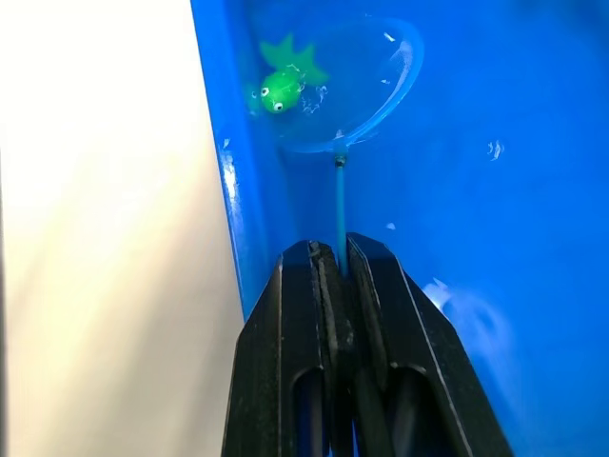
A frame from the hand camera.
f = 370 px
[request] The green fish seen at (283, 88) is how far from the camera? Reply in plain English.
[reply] It's roughly 14.4 cm from the lens.
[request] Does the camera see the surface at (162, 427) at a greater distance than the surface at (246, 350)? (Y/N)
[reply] Y
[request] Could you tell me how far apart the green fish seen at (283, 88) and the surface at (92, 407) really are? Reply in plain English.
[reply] Just about 16.3 cm.
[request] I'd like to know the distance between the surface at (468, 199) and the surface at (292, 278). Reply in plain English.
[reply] Roughly 10.9 cm in a straight line.
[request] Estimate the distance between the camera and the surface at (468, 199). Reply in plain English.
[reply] Looks like 15.2 cm.
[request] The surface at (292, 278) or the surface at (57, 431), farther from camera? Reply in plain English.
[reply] My answer is the surface at (57, 431).
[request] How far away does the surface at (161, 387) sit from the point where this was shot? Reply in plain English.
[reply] Looks like 17.1 cm.
